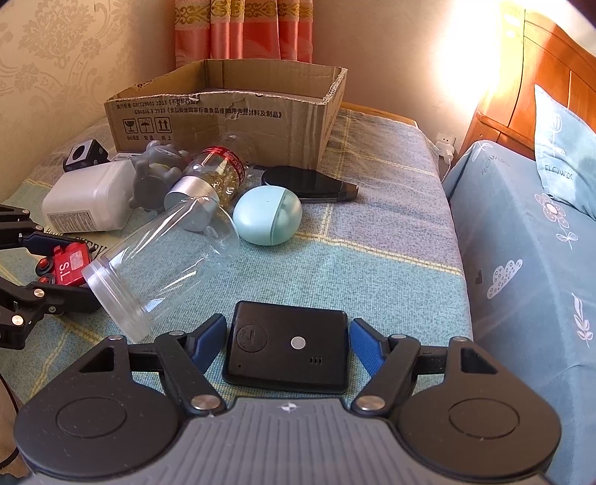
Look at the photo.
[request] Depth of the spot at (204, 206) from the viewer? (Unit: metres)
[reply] 0.181 meters
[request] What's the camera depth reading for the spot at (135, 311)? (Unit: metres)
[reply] 0.122 meters
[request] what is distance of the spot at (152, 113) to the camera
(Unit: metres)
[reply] 0.240 meters
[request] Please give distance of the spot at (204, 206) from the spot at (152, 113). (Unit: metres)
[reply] 0.153 meters
